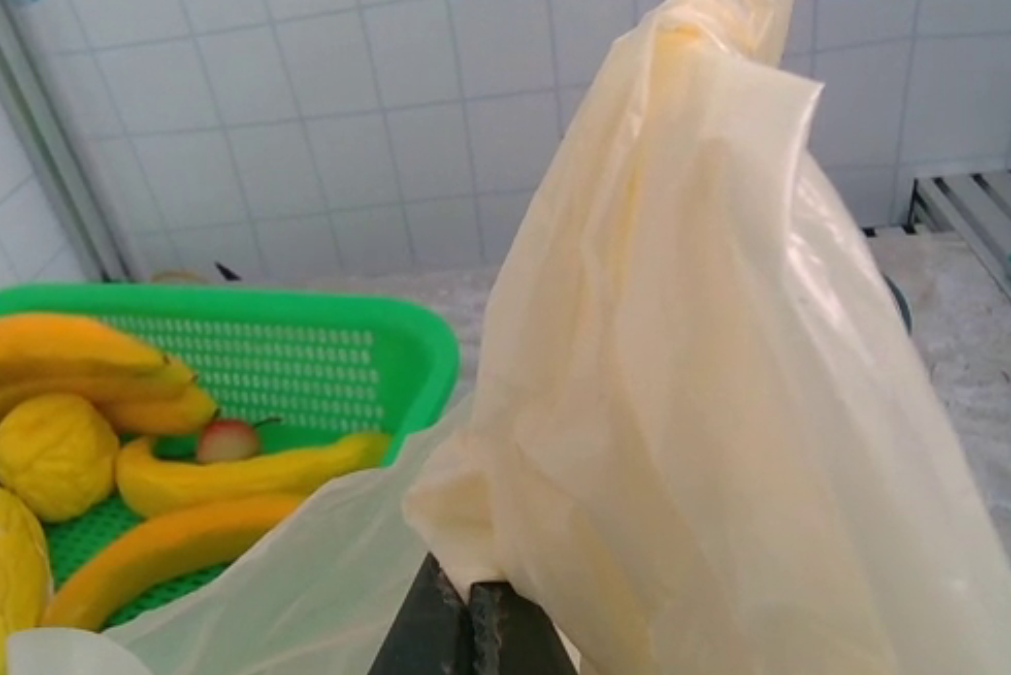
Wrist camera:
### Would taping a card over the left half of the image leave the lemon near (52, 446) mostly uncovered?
no

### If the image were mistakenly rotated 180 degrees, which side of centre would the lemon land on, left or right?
right

